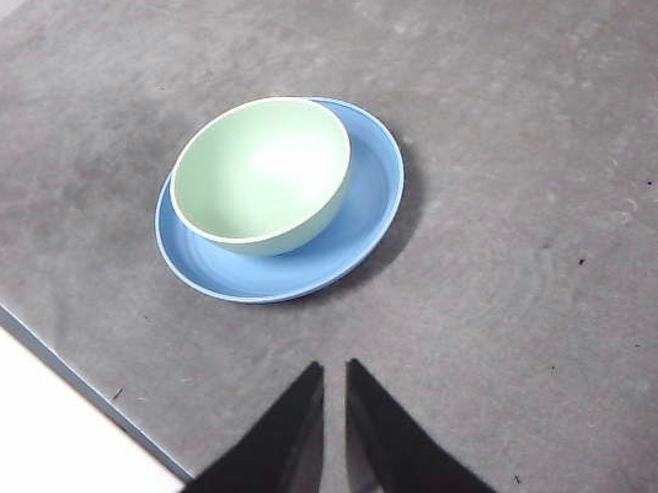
(1) Could you figure out which of the point at [320, 379] and the point at [336, 335] is farther away?
Solution: point at [336, 335]
(2) please estimate depth for the point at [170, 33]
Report lengths in m. Number only.
Solution: 0.625
(3) What's the camera's distance to the point at [285, 287] in m? Number only.
Solution: 0.396
(4) Give me the depth of the point at [467, 55]. Report lengths in m. Number only.
Solution: 0.499
(5) Give me the depth of the point at [629, 430]. Report lengths in m. Number only.
Solution: 0.307
